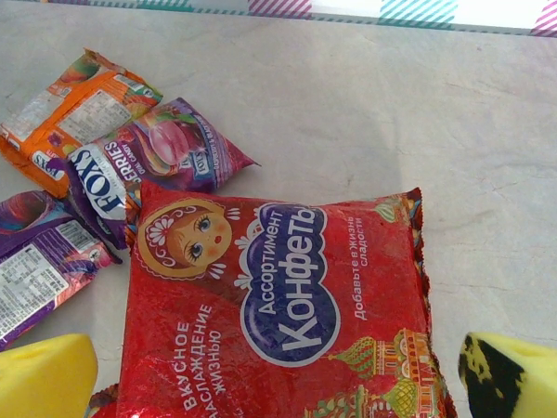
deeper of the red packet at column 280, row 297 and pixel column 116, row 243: pixel column 116, row 243
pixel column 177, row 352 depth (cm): 21
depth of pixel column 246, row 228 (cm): 26
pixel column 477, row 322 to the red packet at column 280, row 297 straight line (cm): 16
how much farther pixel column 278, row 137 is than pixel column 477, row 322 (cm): 10
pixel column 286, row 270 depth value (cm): 24
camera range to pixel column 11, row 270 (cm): 28
